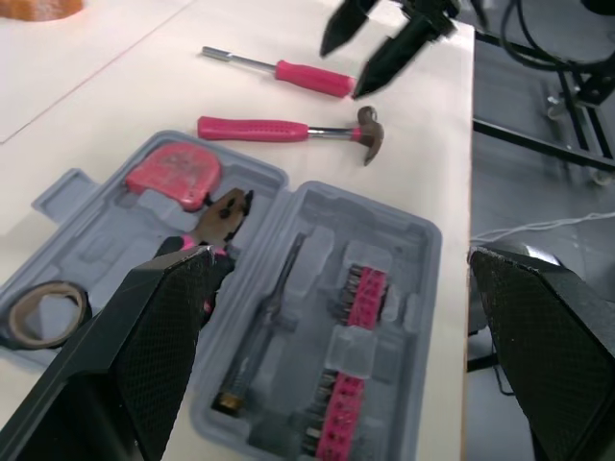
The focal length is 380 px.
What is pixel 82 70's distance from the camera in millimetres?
376

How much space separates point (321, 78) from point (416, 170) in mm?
149

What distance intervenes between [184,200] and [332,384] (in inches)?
6.43

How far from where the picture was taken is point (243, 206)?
0.281 metres

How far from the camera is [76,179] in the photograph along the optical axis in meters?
0.253

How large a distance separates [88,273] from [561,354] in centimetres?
25.1

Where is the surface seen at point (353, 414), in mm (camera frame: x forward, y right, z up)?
(205, 21, -102)

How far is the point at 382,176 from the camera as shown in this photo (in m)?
0.354

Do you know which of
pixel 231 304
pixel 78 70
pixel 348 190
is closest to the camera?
pixel 231 304

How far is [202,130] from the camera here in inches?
13.02

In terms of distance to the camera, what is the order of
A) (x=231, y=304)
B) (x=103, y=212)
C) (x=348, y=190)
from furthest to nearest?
1. (x=348, y=190)
2. (x=103, y=212)
3. (x=231, y=304)

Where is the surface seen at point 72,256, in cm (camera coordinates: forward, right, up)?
(23.9, -15.6, -1.9)

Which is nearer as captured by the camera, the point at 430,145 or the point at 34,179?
the point at 34,179

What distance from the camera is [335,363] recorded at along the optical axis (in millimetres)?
223

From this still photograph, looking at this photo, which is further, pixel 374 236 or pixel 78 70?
pixel 78 70

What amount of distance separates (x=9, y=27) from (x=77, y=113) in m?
0.174

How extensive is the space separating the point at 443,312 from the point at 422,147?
0.629 feet

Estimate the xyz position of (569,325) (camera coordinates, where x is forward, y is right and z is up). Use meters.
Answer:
(0.065, 0.044, -0.017)

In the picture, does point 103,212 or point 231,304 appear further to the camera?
point 103,212

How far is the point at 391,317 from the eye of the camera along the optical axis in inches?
9.77

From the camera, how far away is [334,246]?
0.281 metres

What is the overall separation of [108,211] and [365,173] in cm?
21.6

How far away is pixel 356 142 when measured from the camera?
379 mm
